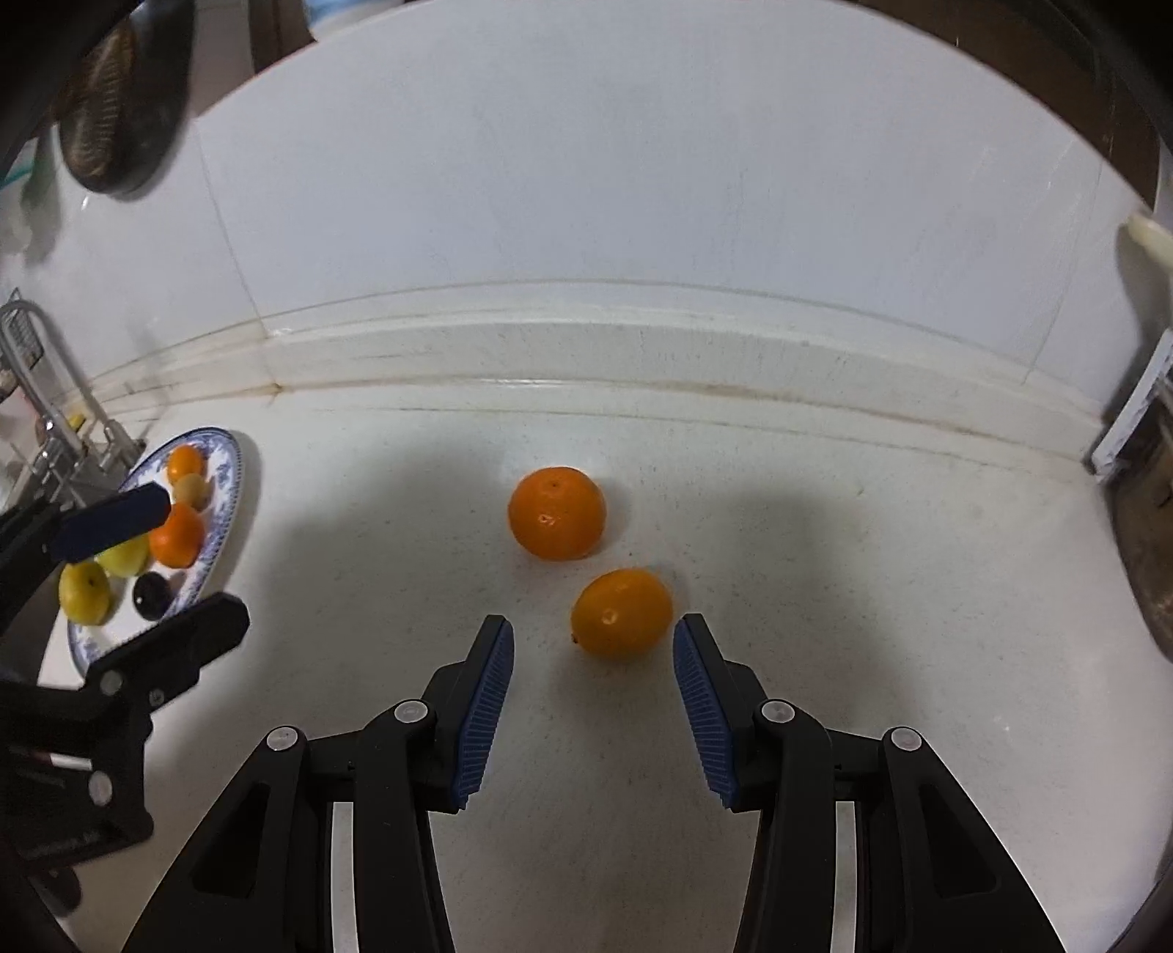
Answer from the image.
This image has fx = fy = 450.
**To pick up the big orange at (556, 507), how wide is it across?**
About 0.040 m

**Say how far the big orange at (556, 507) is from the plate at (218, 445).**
About 0.274 m

